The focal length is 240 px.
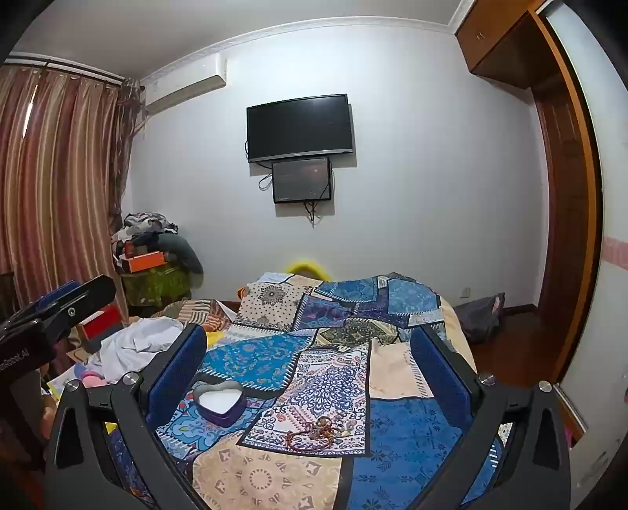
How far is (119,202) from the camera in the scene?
68.68 inches

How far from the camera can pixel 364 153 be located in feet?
4.95

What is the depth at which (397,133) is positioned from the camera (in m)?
1.43

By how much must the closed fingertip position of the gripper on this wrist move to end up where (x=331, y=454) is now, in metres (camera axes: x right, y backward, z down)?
(0.031, -0.100, 0.206)

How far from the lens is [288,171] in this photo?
5.087 ft

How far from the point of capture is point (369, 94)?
1392mm

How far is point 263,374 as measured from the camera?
0.48m

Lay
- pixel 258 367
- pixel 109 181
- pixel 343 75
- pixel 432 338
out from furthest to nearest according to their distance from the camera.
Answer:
1. pixel 109 181
2. pixel 343 75
3. pixel 258 367
4. pixel 432 338

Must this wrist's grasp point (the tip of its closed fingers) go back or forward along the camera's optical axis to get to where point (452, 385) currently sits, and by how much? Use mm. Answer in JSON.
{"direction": "back", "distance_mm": 61}

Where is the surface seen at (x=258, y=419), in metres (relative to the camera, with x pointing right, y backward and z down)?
(-0.074, -0.318, 0.252)

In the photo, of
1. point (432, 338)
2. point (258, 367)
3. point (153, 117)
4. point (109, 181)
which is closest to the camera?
point (432, 338)

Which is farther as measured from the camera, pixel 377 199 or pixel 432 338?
pixel 377 199

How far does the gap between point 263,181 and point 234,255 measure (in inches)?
24.02

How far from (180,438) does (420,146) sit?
1862mm

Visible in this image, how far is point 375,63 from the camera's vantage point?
51.77 inches

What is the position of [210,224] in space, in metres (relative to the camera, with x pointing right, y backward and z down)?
(-0.764, -1.819, -0.276)

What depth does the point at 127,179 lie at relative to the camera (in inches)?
72.35

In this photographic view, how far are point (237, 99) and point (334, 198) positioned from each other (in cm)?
112.5

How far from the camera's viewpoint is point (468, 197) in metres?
1.43

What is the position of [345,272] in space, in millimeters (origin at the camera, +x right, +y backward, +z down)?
(283, -1723, 89)

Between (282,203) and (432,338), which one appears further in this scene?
(282,203)

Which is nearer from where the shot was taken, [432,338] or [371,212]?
[432,338]

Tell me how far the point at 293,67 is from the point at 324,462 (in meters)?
2.10

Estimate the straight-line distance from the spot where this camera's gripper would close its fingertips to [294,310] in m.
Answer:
0.75

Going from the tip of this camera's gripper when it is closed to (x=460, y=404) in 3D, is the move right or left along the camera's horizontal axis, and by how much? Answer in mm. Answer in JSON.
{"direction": "right", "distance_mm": 53}

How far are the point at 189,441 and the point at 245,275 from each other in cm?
162.3

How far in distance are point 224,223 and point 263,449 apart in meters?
1.74
